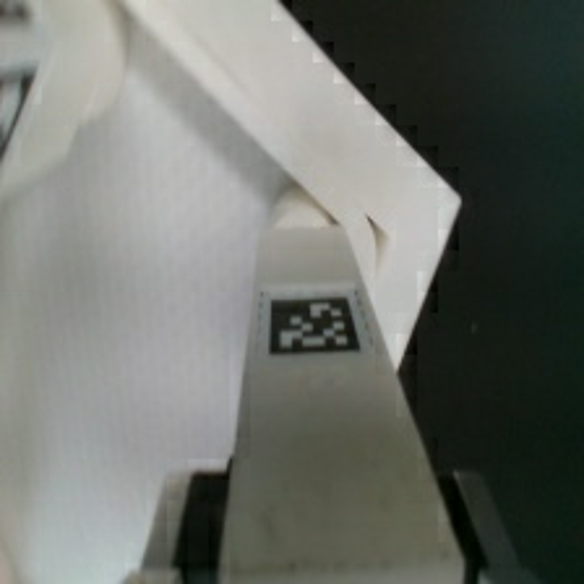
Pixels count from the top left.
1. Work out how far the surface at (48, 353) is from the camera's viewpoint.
19.6 centimetres
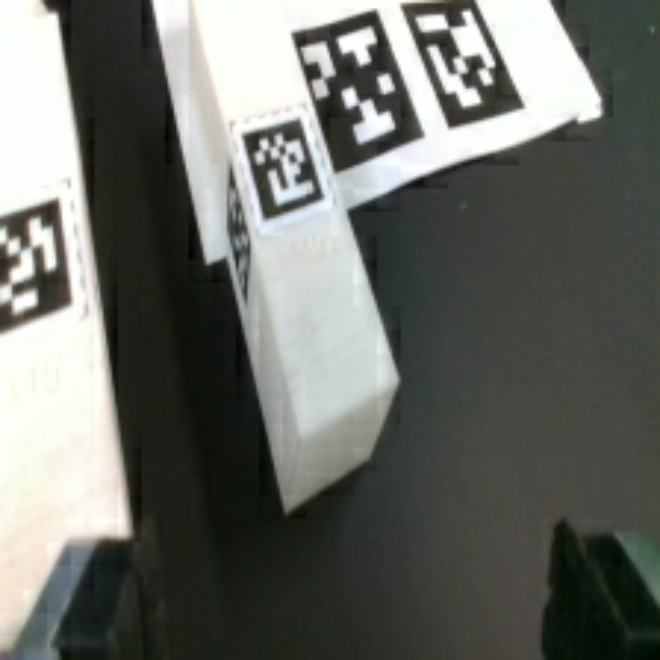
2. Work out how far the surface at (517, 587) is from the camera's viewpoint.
14.9 centimetres
